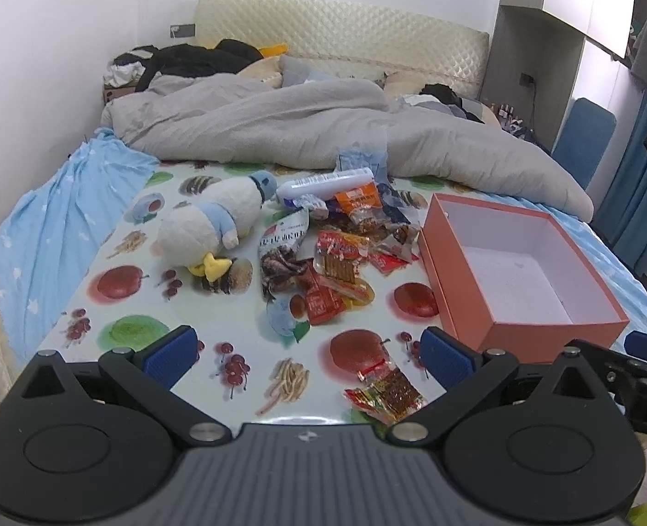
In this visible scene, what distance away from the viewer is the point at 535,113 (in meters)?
1.797

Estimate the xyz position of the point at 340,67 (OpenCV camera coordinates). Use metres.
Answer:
(0.111, -1.148, 1.798)

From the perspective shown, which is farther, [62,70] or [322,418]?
[62,70]

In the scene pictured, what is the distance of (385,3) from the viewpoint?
1600 millimetres

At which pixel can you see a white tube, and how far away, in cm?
(328, 182), 71.7 cm

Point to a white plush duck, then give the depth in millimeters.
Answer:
(213,223), 513 millimeters

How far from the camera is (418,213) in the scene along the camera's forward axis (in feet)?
2.563

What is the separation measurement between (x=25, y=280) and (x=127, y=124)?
0.686 metres

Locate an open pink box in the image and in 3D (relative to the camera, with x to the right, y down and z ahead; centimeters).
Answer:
[516,265], at (42.8, 0.8, 67.6)

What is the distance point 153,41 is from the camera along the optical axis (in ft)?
5.588

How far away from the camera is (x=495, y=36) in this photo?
1617 millimetres

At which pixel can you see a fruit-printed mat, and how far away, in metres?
(135,329), 0.431 metres

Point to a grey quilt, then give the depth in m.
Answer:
[310, 122], 0.876 m

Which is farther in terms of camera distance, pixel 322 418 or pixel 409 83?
pixel 409 83

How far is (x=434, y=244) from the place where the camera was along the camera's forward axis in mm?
608

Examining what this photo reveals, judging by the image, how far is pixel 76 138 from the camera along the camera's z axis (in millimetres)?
1330

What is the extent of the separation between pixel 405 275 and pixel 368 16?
1758mm

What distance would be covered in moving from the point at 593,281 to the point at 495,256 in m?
0.238

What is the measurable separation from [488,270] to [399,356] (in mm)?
316

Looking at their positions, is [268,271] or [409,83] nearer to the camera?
[268,271]

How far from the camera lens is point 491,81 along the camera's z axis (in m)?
1.818

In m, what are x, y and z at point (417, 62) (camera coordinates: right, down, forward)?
(0.582, -1.199, 1.764)
